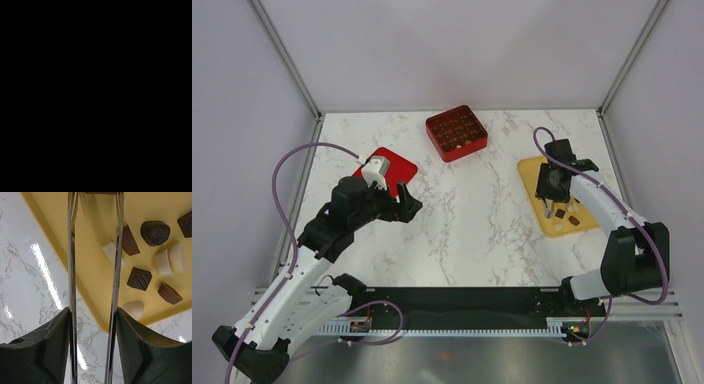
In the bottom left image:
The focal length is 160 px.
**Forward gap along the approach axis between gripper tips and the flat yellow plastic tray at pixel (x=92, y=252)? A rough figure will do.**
About 9cm, forward only.

